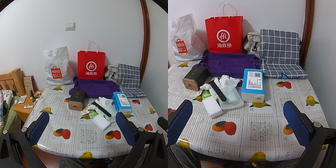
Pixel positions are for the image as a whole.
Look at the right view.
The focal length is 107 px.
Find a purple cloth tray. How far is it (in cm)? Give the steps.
Pixel: (229, 63)
Edge pixels: (199, 64), (260, 67)
Size in the image = sqrt((260 - 199)^2 + (67 - 64)^2) = 61 px
Real size ≈ 36.0 cm
Depth = focal length * real size / size in the image = 107 * 36.0 / 61 = 63.1 cm
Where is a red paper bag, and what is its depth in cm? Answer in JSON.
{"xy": [224, 35], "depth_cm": 65.6}
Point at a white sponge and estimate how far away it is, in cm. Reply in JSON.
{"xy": [212, 106], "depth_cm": 37.0}
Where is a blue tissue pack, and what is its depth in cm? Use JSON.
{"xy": [252, 84], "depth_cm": 43.0}
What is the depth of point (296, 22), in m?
0.67
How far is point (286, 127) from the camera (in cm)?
31.5
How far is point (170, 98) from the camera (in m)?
0.43
